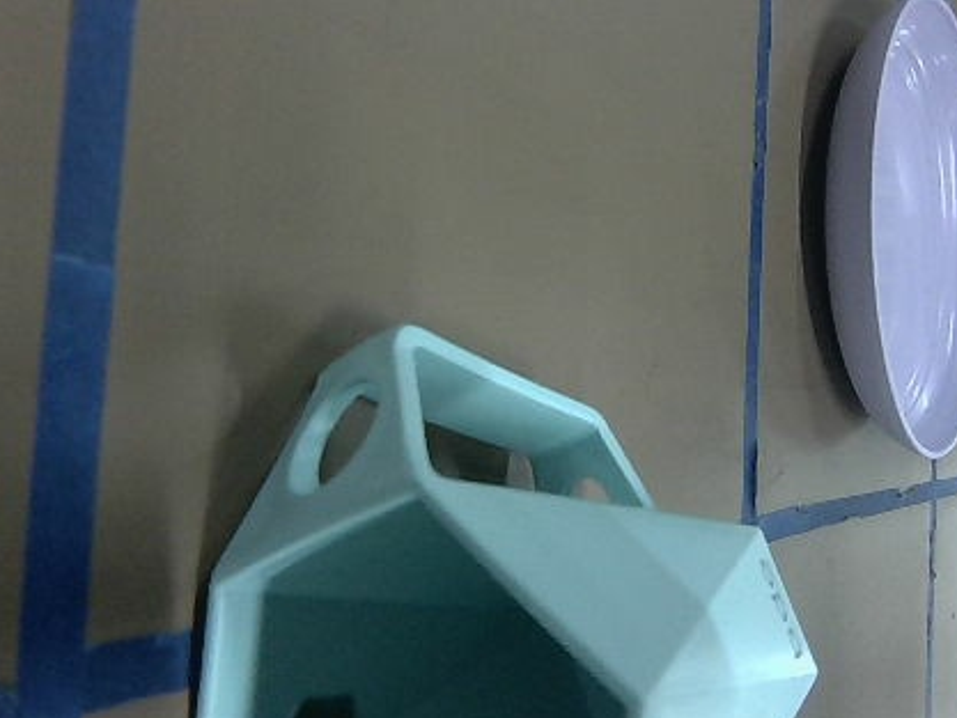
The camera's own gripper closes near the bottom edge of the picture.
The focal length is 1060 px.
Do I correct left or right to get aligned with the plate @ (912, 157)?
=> Right, judging by the image.
